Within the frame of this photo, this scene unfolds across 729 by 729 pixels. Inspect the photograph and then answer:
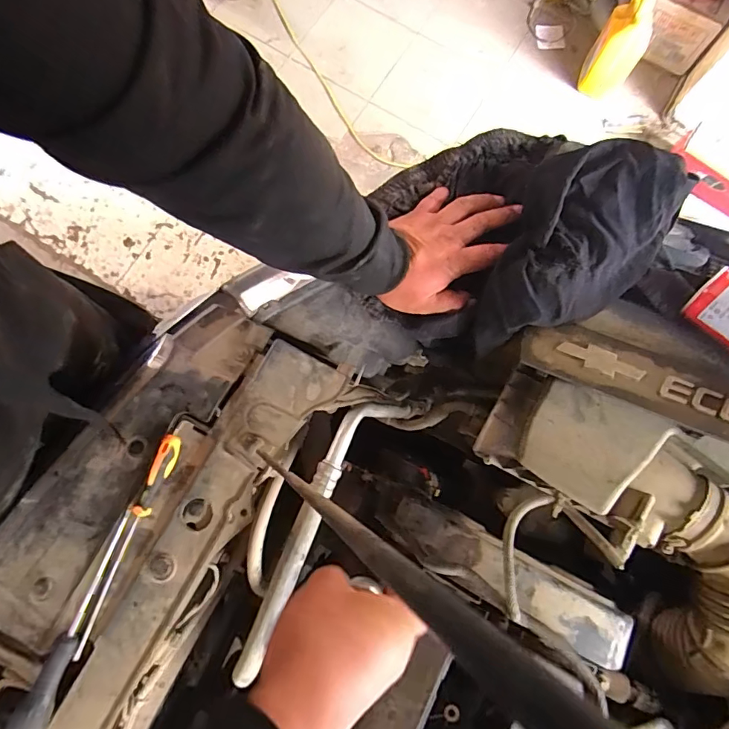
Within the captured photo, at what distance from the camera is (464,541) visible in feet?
1.747

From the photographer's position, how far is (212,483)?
531mm

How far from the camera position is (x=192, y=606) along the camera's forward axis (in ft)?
1.930

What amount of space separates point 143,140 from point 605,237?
0.426 meters

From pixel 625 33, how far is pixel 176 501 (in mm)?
1547

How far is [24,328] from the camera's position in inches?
18.54

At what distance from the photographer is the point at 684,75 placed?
137.9 cm

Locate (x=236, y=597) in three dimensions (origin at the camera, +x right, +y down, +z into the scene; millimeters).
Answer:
(-205, 370, 813)

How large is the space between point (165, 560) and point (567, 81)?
1642mm

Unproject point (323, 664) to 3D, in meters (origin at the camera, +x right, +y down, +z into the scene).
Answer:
(-0.024, 0.182, 0.311)

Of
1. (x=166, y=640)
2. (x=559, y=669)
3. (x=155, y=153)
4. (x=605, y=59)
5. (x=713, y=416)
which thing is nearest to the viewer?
(x=155, y=153)

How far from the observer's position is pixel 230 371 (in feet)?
1.835

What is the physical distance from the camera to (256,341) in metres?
0.559

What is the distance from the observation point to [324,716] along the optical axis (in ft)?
0.966

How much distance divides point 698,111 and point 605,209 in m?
1.271

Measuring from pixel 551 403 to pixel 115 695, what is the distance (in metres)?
0.518

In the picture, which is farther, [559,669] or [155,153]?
[559,669]

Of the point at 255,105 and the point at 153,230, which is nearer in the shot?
the point at 255,105

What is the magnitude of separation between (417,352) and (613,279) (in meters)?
0.233

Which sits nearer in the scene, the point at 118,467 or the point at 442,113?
the point at 118,467

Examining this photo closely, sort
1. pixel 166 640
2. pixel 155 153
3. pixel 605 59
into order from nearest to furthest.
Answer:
pixel 155 153 → pixel 166 640 → pixel 605 59

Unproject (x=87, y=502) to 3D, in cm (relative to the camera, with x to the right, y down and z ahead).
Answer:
(-29.3, 14.3, 53.1)

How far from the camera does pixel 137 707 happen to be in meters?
0.587
